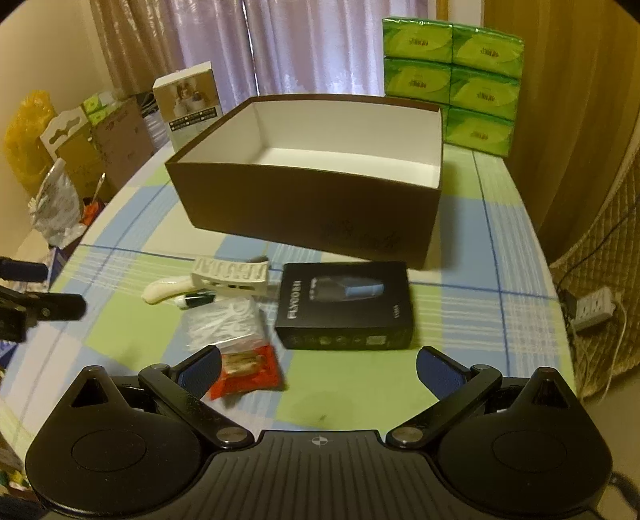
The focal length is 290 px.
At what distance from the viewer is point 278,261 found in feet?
1.214

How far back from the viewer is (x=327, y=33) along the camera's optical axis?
3.422 ft

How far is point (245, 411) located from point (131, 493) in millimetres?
241

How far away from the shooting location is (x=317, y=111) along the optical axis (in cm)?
45.8

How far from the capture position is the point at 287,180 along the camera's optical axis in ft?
0.974

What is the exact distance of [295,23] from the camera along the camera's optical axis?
1.020 metres

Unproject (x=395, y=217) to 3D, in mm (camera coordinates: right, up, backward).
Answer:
(76, 59, -288)

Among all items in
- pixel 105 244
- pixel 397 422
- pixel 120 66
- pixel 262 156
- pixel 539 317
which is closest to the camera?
pixel 397 422

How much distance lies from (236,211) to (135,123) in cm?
123.1

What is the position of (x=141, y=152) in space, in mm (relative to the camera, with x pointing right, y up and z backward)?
(-857, 602, -1167)

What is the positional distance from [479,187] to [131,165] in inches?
53.44

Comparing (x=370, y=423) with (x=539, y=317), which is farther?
(x=539, y=317)

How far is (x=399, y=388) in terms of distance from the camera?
25.7 centimetres

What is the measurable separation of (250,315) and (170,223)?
0.871ft

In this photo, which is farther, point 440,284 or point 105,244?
point 105,244

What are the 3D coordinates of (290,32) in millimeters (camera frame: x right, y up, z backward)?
(-136, 1158, -1060)

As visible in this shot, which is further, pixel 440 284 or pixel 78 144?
pixel 78 144

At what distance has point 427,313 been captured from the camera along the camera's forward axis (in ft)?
0.997

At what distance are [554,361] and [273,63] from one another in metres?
1.562

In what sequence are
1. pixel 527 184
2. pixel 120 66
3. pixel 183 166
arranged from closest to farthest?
pixel 183 166, pixel 527 184, pixel 120 66

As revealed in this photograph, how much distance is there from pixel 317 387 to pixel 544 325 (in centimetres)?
26.5

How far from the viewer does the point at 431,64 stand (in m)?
0.412

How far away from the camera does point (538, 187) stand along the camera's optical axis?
61.8cm
